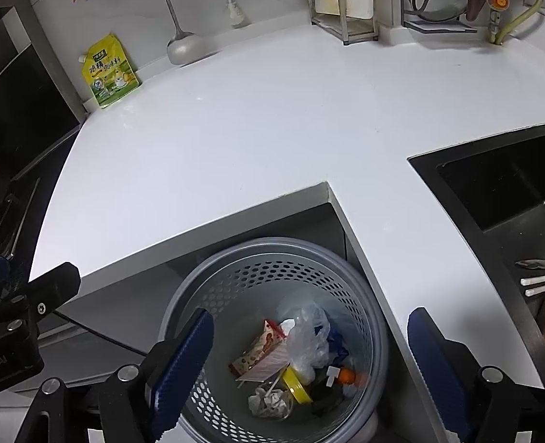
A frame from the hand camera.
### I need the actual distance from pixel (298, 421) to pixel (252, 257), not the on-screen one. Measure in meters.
Straight line: 0.277 m.

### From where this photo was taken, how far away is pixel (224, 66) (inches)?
Roughly 23.3 in.

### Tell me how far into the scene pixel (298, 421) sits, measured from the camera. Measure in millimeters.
I'd say 393 mm.

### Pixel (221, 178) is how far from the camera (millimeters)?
I'd say 358 mm.

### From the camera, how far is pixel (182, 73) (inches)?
Pixel (182, 73) sits about 25.2 in away.

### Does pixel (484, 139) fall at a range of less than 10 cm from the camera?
no

